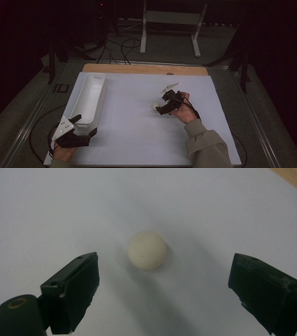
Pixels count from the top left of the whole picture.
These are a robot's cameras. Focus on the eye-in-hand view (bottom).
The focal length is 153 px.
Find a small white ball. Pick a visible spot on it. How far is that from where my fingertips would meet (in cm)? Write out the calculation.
Where the fingertips would meet: pixel (160, 260), depth ≈ 11.2 cm
Small white ball: pixel (146, 250), depth ≈ 13.9 cm
Forward = object depth - fingertip depth = 13.9 - 11.2 = 2.7 cm
Right of the fingertips ≈ -1.0 cm
Down from the fingertips ≈ -0.8 cm
Distance = √(forward² + right² + down²) = √(2.7² + (-1.0)² + (-0.8)²) = 3.0 cm
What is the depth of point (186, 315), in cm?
15.9
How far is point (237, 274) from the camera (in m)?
0.082
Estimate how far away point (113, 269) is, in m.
0.169
